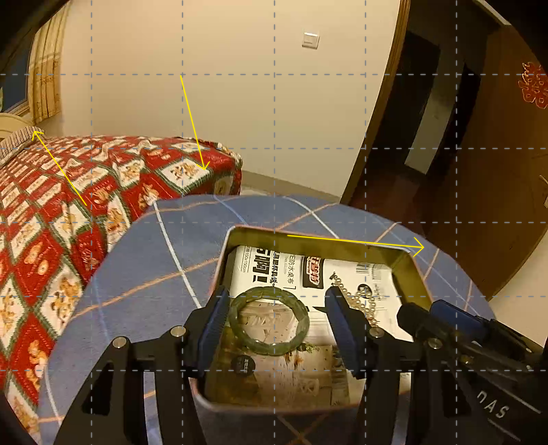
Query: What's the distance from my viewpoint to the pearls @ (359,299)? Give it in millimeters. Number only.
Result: 203
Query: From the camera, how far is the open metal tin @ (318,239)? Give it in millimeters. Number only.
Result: 199
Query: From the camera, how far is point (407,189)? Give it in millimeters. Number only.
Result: 2185
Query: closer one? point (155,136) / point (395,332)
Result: point (395,332)
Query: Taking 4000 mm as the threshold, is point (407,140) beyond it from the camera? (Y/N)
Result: N.
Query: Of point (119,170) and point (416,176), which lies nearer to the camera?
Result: point (119,170)
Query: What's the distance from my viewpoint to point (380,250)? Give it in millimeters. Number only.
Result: 209
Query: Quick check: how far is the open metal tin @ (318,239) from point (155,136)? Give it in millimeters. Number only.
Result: 1645
